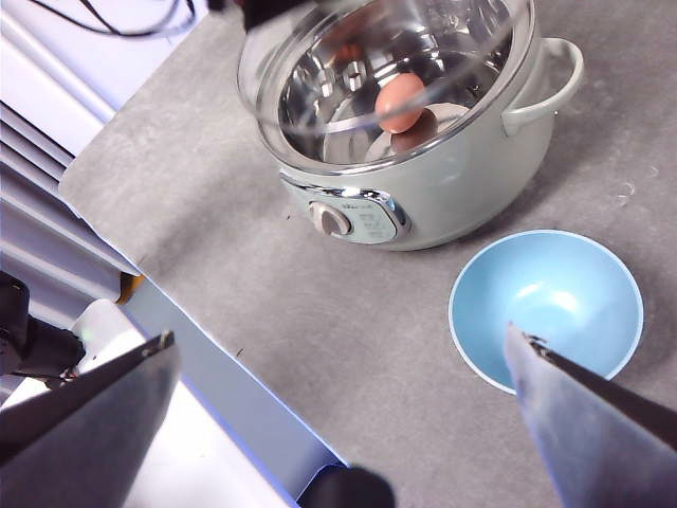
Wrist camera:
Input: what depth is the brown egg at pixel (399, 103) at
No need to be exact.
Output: 42cm
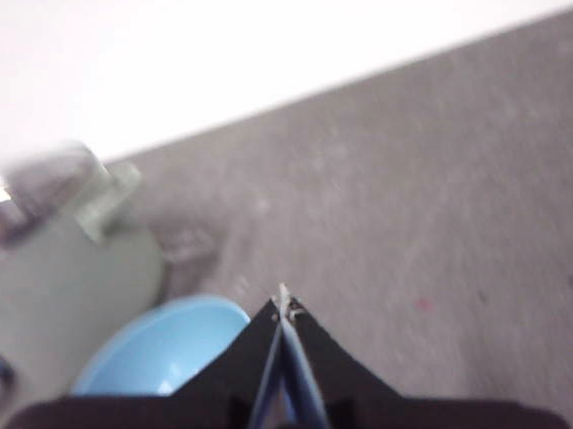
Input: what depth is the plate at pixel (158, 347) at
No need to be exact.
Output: 31cm
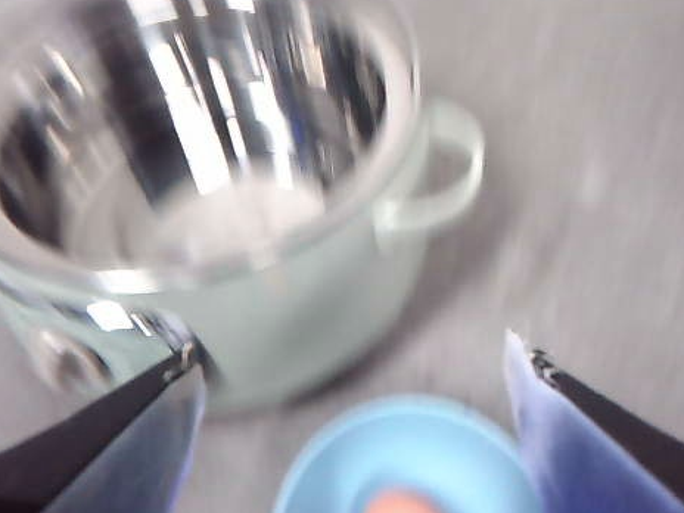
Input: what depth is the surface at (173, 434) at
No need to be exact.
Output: 11cm
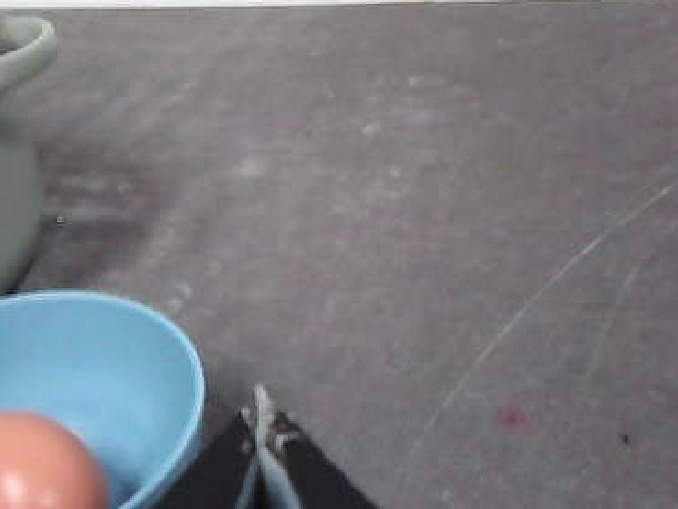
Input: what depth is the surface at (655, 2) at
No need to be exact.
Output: 70cm
